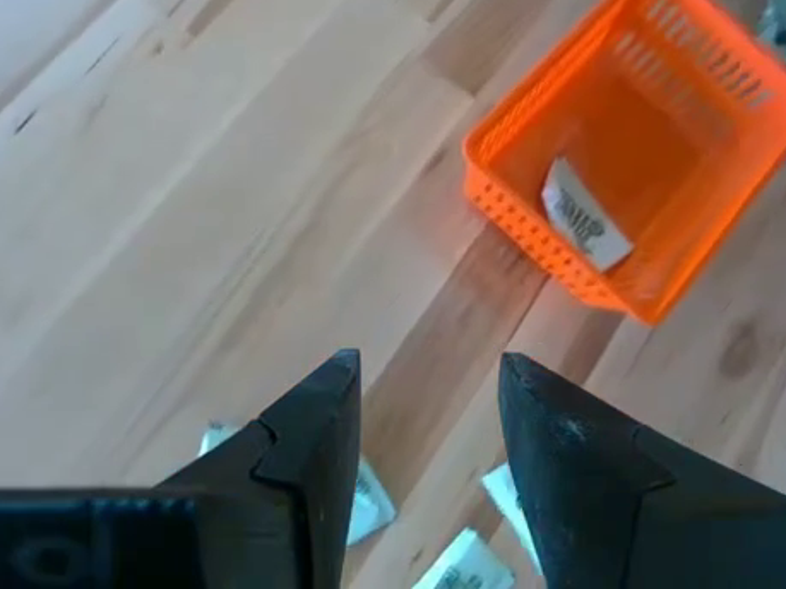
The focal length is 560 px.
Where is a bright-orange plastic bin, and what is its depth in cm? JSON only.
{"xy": [675, 110], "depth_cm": 31.1}
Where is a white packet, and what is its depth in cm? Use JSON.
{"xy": [374, 514], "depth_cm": 25.6}
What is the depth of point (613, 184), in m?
0.304
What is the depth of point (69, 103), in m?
0.272
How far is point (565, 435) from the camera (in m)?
0.075
